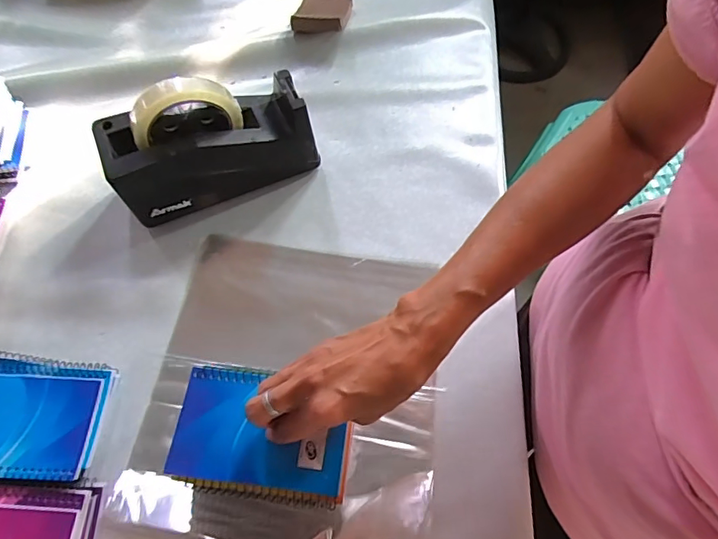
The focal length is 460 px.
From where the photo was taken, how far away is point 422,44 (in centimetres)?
60.2

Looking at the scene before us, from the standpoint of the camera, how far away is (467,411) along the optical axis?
16.53 inches

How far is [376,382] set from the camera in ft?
0.963

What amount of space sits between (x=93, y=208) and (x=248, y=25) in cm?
32.2

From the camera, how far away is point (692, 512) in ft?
0.928

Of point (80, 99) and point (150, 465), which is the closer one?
point (150, 465)

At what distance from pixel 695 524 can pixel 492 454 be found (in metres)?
0.151

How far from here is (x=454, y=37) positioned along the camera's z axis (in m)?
0.605

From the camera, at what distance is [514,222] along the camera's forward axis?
319 millimetres

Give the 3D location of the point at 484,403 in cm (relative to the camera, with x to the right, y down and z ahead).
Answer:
(11.6, 12.3, 42.5)

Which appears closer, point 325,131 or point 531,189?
point 531,189

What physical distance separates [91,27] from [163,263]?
0.377 m

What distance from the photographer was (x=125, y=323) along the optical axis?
45.2cm

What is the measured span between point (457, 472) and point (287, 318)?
0.210 metres

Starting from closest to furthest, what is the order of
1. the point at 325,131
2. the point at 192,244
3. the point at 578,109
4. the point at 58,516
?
the point at 58,516 < the point at 192,244 < the point at 325,131 < the point at 578,109

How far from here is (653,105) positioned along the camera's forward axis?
0.300 m

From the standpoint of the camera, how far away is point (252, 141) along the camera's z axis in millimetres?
453

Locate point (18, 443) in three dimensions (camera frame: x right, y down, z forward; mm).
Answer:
(-282, 144, 383)

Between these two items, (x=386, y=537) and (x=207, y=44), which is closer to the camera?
(x=386, y=537)

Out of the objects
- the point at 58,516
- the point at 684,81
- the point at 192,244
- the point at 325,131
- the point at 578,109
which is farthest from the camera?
the point at 578,109

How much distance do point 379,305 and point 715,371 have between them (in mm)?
295

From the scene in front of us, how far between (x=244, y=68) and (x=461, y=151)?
0.293m

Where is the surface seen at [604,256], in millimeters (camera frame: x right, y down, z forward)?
(190, -10, 357)
